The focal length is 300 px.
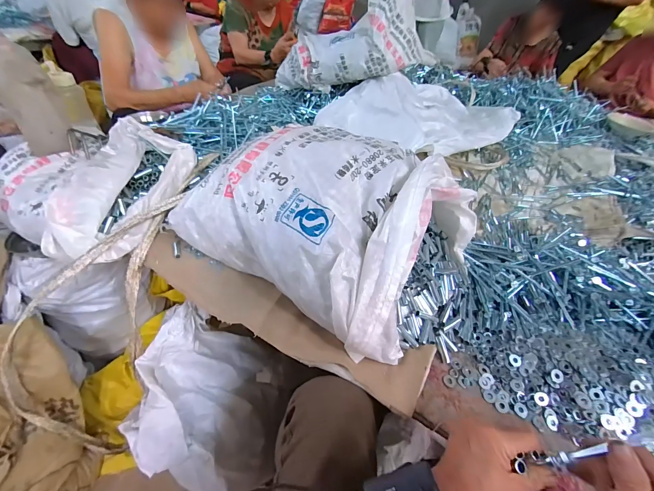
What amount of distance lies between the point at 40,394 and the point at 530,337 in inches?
37.98

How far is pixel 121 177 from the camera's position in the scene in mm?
617

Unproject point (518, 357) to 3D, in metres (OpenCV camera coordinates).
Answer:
(0.311, 0.181, 0.481)

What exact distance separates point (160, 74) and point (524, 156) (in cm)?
145.3

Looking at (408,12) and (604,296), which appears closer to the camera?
(604,296)

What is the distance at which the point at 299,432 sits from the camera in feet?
1.306

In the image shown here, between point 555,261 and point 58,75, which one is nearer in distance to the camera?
point 555,261

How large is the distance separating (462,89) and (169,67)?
1.293 m

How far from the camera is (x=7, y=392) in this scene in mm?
568

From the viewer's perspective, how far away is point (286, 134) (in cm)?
57.3

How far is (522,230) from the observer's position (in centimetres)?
75.6

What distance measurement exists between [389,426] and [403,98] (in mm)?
947

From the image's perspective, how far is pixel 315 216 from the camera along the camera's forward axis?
469 mm

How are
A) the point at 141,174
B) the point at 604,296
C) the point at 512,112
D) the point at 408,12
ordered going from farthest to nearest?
the point at 512,112, the point at 408,12, the point at 141,174, the point at 604,296

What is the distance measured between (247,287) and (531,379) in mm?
494

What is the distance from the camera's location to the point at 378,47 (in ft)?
3.156

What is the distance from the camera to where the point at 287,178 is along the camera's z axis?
507 millimetres

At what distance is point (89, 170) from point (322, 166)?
48.5 centimetres

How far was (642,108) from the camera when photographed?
144.6cm

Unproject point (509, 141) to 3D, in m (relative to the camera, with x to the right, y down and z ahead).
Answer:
(0.709, -0.404, 1.154)

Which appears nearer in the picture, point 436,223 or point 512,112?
point 436,223

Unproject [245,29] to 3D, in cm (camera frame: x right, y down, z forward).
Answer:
(-43.0, -113.8, 156.5)

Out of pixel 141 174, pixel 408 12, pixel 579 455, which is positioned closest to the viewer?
pixel 579 455
